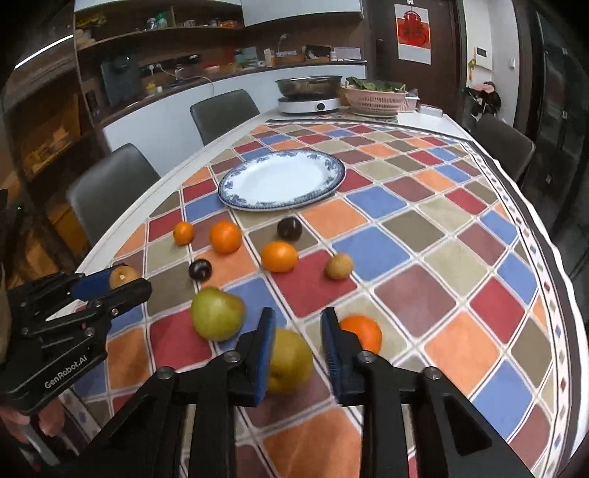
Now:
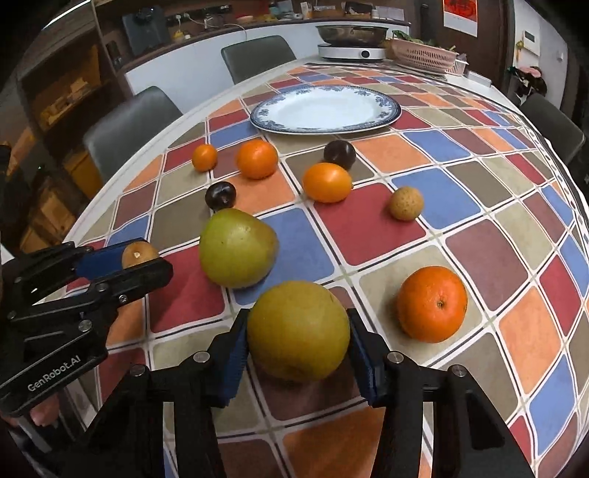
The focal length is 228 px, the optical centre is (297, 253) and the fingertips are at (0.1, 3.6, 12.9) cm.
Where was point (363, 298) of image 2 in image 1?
[308, 341]
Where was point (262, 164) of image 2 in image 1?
[230, 242]
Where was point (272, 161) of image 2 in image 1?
[237, 239]
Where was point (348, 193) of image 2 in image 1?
[295, 263]
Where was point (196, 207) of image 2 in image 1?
[182, 278]
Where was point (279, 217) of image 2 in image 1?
[245, 286]
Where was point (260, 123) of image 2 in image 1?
[226, 198]
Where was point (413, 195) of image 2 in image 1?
[343, 260]
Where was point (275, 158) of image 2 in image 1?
[240, 234]
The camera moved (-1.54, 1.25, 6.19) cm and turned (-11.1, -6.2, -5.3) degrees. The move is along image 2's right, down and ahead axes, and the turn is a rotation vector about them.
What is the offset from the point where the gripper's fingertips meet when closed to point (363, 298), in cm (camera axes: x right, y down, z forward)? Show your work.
Same point in image 1: (308, 341)
Lens distortion: too large to triangulate
Depth by eye ≈ 13.3 cm
Right of the camera ≈ 4.0 cm
Down from the camera ≈ 2.8 cm
From the fingertips = (right, down, depth) - fingertips = (4.0, 2.8, 13.3) - (0.1, 3.6, 12.9) = (3.9, -0.8, 0.4) cm
Between the fingers? maybe
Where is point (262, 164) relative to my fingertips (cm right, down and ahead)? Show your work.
Same point in image 1: (230, 242)
Lens distortion: too large to triangulate
Depth by eye ≈ 19.1 cm
Right of the camera ≈ -3.2 cm
Down from the camera ≈ -8.0 cm
From the fingertips = (right, down, depth) - fingertips = (-3.2, -8.0, 19.1) - (0.1, 3.6, 12.9) = (-3.3, -11.6, 6.2) cm
Between the fingers? no
